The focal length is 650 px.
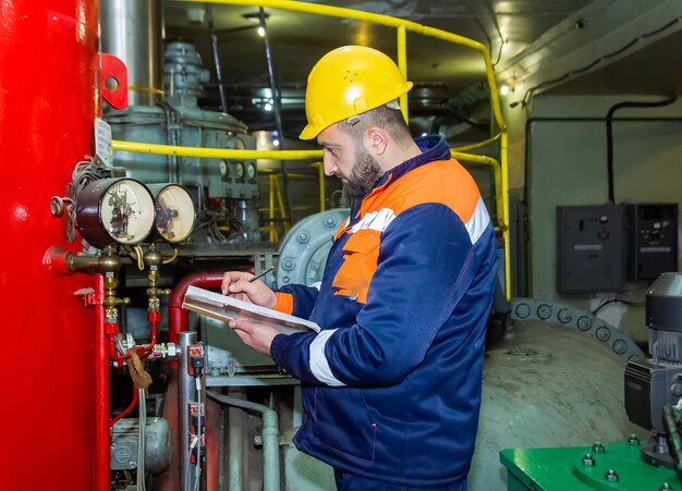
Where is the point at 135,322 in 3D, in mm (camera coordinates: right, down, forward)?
(-1189, 448, 3781)

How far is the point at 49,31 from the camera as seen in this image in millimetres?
1501

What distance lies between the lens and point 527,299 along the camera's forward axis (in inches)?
170

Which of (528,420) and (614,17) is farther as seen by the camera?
(614,17)

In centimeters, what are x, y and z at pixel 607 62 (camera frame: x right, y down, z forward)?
(238, -163, 583)

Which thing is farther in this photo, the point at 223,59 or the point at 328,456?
the point at 223,59

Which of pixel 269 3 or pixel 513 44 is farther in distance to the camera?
pixel 513 44

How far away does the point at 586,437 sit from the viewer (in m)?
2.80

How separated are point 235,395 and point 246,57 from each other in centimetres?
551

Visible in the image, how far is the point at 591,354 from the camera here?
11.5 ft

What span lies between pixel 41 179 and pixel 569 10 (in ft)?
19.7

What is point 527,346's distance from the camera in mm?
3559

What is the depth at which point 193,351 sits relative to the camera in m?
2.16

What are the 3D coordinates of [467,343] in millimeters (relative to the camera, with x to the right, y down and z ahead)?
(320, 248, 1649)

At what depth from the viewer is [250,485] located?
3.04 meters

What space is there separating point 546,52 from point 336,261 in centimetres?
597

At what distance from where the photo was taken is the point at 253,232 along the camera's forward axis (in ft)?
14.5

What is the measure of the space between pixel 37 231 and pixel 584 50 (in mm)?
5880

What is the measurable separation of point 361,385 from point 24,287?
795 millimetres

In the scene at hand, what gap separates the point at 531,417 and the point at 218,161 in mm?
2449

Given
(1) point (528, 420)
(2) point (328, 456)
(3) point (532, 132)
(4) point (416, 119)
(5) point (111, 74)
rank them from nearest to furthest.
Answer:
1. (2) point (328, 456)
2. (5) point (111, 74)
3. (1) point (528, 420)
4. (3) point (532, 132)
5. (4) point (416, 119)

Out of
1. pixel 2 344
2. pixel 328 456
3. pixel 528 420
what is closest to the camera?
pixel 2 344

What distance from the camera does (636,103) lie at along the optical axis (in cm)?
697
